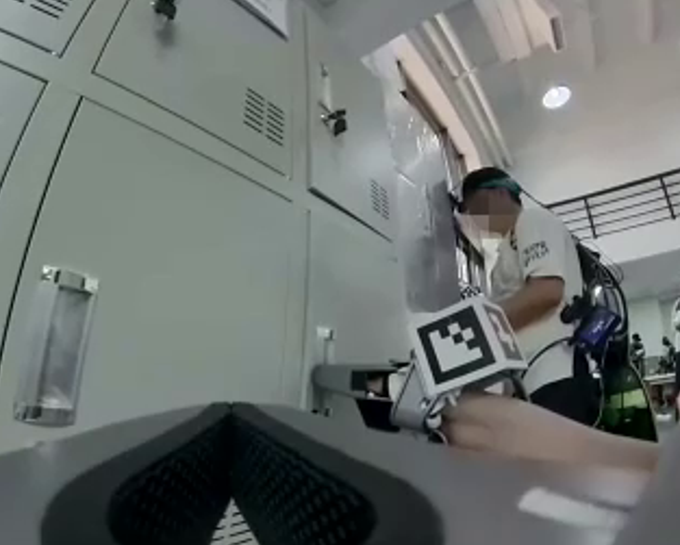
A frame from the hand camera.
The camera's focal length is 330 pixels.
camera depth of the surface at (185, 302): 25.6 centimeters
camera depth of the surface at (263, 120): 38.1 centimeters
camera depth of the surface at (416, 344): 29.3 centimeters
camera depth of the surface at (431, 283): 84.6 centimeters
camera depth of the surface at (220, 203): 30.4 centimeters
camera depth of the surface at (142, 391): 21.3 centimeters
